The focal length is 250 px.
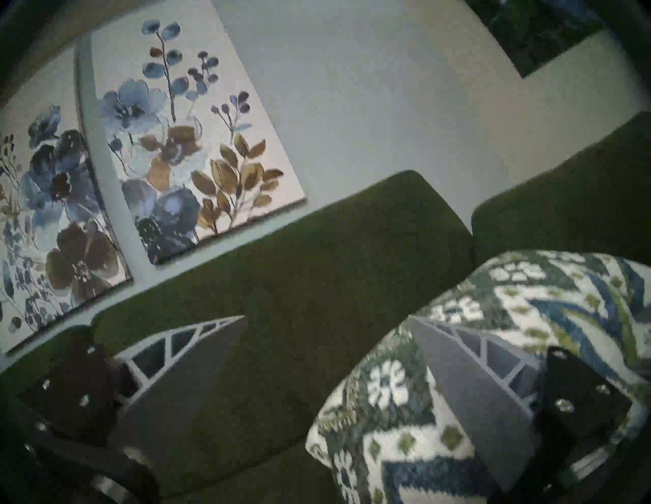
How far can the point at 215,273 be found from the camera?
0.55m

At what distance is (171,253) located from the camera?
0.83 metres

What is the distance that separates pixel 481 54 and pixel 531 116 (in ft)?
1.43

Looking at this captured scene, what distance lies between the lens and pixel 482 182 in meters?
1.25

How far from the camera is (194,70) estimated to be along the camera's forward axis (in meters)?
0.87

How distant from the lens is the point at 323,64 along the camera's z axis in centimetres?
105.5

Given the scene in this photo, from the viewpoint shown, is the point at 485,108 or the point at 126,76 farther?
the point at 485,108

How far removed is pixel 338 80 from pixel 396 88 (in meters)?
0.31

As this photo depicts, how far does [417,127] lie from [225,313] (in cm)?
120.1

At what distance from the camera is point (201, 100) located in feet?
2.89

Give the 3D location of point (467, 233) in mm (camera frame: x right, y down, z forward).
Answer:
(377, -51, 626)

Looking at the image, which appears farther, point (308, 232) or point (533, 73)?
point (533, 73)

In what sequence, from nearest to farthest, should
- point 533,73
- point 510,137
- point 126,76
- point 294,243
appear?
point 294,243 → point 126,76 → point 533,73 → point 510,137

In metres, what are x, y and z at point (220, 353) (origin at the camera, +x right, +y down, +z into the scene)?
(-0.040, 0.038, 0.091)

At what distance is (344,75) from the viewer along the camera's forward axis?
1.08 metres

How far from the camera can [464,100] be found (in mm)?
1281

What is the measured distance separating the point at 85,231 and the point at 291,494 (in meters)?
1.02

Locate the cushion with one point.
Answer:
[528, 299]
